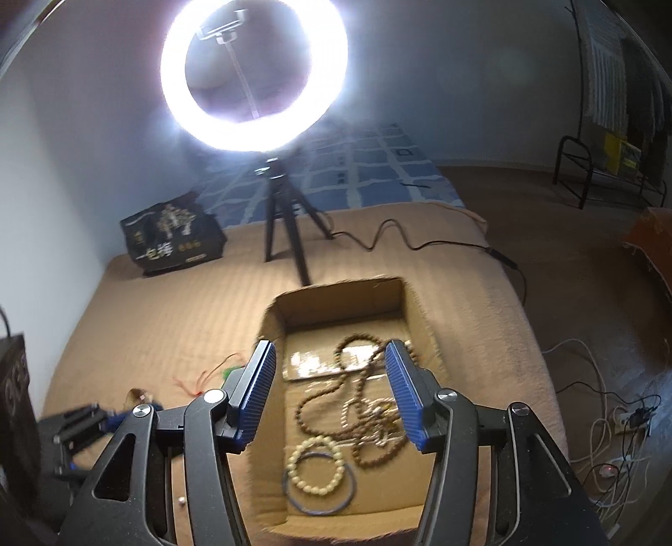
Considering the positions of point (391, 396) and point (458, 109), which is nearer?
point (391, 396)

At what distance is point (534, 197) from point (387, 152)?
967 millimetres

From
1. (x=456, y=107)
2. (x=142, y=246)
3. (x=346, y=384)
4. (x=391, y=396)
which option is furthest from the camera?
(x=456, y=107)

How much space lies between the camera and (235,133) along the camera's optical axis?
0.962 feet

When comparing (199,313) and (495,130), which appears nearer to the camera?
(199,313)

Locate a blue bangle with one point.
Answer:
(322, 513)

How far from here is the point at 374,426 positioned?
0.22 meters

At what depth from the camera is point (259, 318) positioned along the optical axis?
37.1 cm

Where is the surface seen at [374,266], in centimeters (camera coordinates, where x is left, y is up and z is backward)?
(-7.1, 2.0, -41.0)

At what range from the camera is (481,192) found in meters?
1.18

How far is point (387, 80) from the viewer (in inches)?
44.20

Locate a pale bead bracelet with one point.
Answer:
[316, 466]

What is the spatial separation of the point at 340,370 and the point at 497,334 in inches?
8.18

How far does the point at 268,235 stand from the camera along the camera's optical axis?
0.43 meters

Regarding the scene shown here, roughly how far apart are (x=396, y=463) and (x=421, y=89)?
64.82 inches

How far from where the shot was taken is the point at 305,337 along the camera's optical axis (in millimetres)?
324

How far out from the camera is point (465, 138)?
1.30m

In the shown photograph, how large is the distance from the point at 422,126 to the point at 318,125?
768mm

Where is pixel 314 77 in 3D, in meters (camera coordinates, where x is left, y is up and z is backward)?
(0.018, 0.227, -0.225)
